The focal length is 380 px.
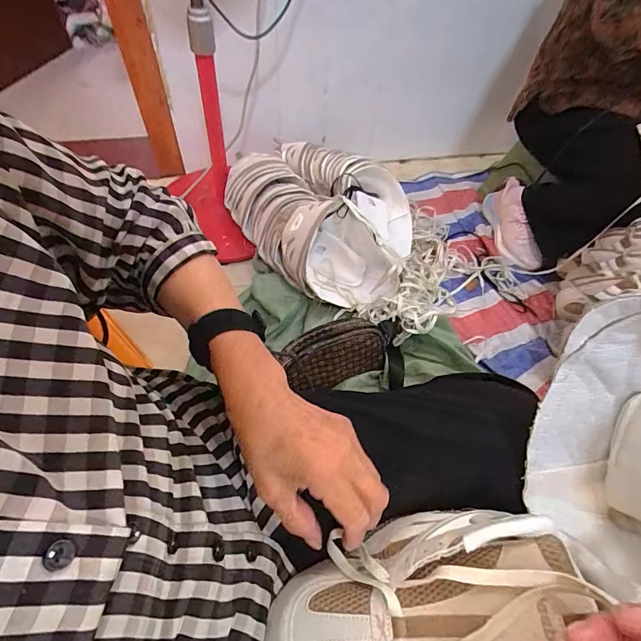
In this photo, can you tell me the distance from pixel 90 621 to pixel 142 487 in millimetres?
69

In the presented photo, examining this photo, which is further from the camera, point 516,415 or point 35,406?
point 516,415

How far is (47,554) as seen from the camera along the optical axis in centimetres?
15.7

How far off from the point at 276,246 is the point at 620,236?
772mm

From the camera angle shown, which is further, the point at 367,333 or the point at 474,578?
the point at 367,333

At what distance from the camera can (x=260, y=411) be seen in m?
0.27

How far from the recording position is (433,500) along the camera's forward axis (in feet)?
1.05

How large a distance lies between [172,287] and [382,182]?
0.82 metres

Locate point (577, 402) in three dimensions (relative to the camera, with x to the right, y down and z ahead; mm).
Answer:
(175, 56, 262)

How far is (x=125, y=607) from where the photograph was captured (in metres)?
0.19

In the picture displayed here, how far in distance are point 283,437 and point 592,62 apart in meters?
1.04

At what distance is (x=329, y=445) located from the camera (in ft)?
0.86

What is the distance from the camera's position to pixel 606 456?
0.28 m

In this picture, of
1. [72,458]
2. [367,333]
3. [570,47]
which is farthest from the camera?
[570,47]

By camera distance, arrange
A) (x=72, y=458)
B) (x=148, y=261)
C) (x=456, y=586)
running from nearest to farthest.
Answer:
(x=72, y=458), (x=456, y=586), (x=148, y=261)

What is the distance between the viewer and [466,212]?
4.213ft

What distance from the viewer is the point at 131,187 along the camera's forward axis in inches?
12.65

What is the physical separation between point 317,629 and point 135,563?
0.423ft

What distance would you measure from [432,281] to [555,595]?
2.846 feet

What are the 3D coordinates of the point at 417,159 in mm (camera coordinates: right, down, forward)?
(395, -659, 1571)

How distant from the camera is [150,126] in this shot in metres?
1.22

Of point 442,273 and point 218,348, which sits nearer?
point 218,348

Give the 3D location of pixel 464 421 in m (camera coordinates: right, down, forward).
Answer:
(0.121, 0.085, 0.324)
